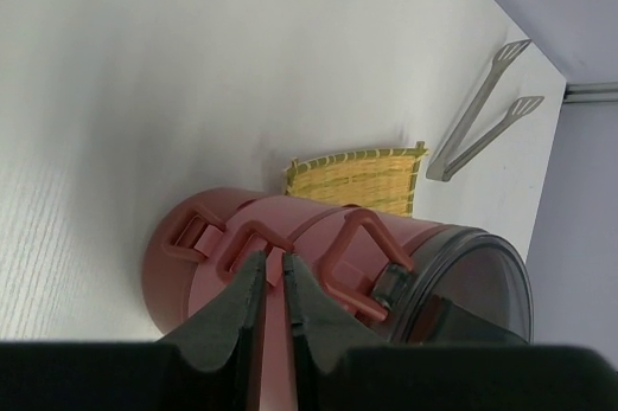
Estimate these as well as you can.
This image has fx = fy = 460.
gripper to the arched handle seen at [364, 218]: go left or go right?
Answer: Right.
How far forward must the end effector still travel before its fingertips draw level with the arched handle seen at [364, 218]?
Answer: 4.1cm more.
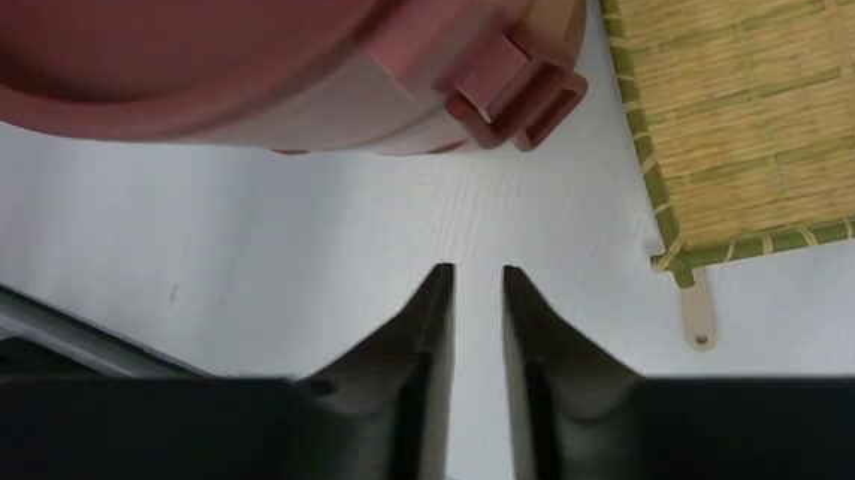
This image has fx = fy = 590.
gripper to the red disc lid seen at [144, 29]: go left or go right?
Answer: Left.
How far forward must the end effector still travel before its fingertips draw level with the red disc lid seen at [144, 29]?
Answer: 1.4cm more.
